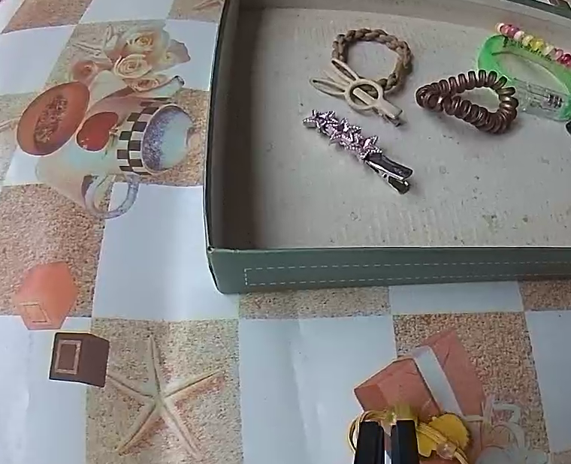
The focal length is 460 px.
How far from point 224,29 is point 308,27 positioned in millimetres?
73

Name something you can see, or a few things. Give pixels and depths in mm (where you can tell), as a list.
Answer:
- braided tie [374,54]
- silver star clip [358,144]: 217 mm
- grey-green tray [459,262]: 171 mm
- brown coil tie [468,99]
- flower [448,437]: 155 mm
- green bracelet [534,76]

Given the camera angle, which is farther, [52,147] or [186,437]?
[52,147]

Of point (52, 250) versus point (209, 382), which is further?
point (52, 250)

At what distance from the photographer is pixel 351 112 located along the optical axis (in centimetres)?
23.9

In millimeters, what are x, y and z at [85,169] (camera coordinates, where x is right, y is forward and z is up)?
(-99, 213, 34)

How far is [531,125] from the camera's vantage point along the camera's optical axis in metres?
0.245

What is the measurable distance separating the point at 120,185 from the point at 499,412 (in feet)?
0.648

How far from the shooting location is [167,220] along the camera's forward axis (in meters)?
0.205

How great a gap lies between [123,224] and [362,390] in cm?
12.6

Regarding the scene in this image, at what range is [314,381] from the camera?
0.562 ft

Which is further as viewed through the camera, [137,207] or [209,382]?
[137,207]

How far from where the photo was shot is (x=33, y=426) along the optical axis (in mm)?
153

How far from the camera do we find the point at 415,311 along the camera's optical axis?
18.7cm

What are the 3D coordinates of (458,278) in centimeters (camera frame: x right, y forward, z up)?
(7.4, 18.9, -1.9)

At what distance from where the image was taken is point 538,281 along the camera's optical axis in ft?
0.646

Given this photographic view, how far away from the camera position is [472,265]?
0.576 ft

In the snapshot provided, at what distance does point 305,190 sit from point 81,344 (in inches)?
4.66
